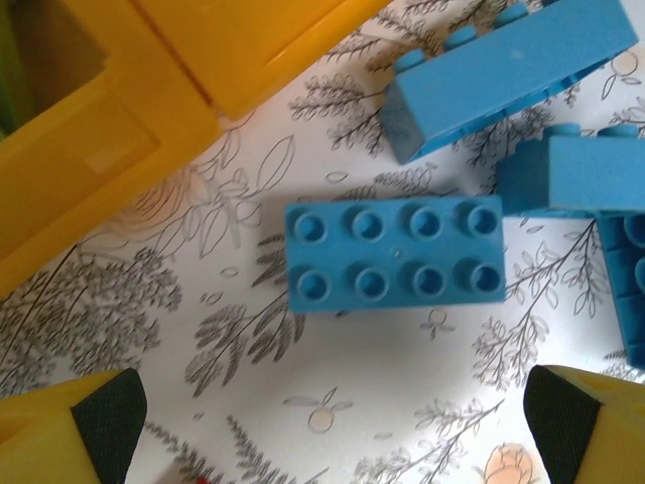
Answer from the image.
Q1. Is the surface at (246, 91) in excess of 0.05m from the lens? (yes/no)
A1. Yes

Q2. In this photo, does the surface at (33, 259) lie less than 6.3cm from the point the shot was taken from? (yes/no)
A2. No

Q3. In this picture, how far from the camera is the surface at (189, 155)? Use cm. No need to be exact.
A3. 11

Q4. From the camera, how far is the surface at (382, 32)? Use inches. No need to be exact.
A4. 5

